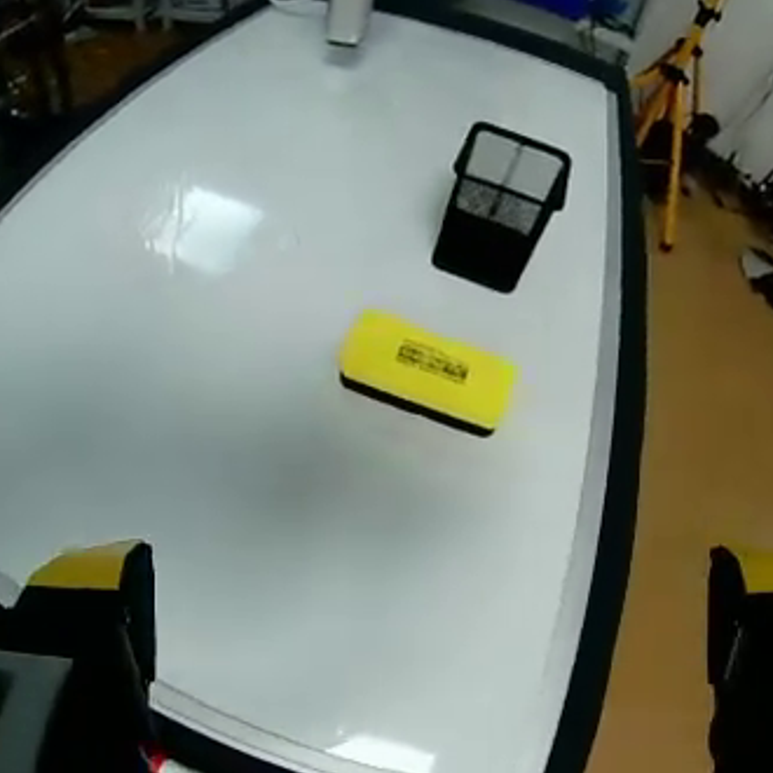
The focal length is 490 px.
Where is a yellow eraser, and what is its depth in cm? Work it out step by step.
Location: (401, 364)
Edges: (344, 341), (506, 403)
Apparent size = sqrt((506 - 344)^2 + (403 - 341)^2) = 173 px
Actual size: about 11.1 cm
Depth = focal length * actual size / apparent size = 490 * 11.1 / 173 = 31.4 cm
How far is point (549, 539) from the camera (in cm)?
28.9
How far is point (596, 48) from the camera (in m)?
1.881
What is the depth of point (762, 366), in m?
1.530
